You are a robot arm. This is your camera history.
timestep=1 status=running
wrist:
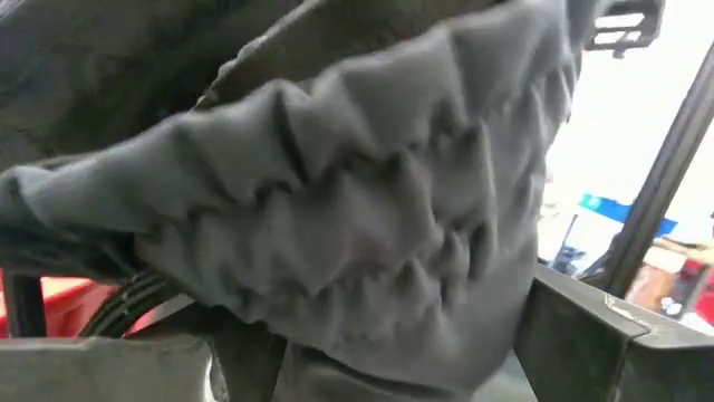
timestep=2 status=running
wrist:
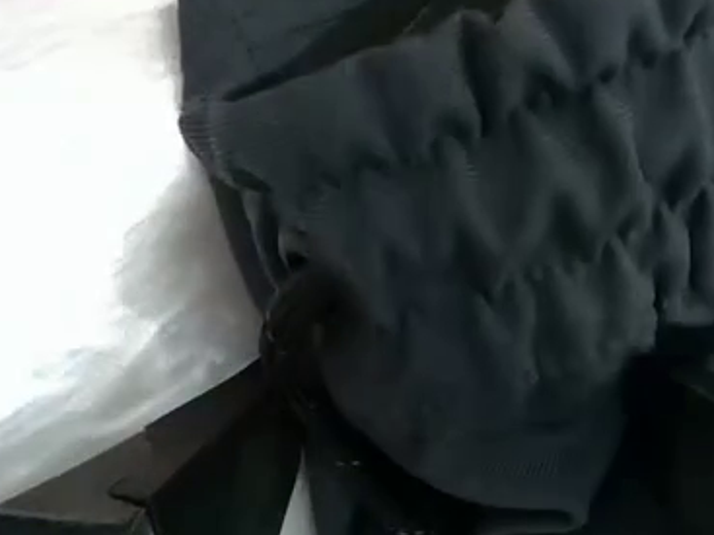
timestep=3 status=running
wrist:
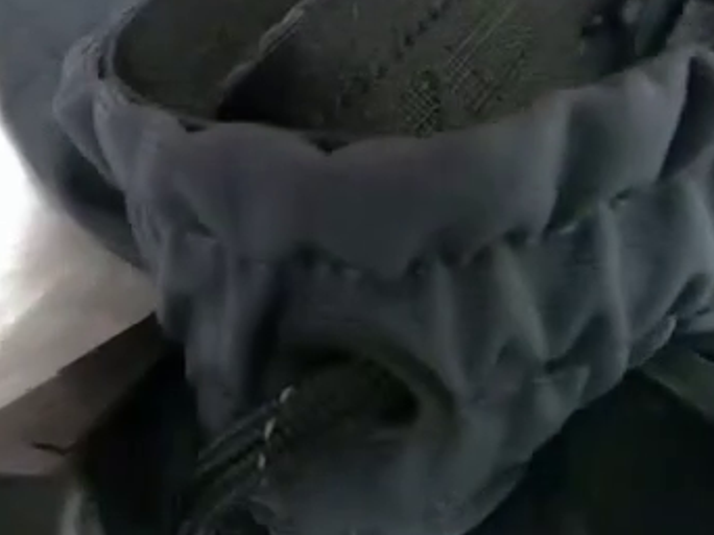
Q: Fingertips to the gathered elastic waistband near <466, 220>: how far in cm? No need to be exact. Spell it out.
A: five centimetres
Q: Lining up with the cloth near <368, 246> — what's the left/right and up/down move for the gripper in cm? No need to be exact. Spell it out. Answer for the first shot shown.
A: left by one centimetre, up by three centimetres
